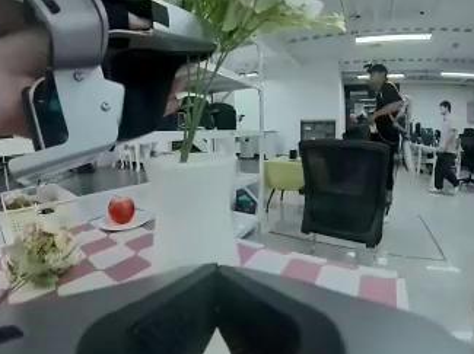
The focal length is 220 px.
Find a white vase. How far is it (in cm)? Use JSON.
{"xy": [193, 194], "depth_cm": 15.8}
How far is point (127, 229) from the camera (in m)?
0.573
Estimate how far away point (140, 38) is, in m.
0.132
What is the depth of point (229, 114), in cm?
188.3
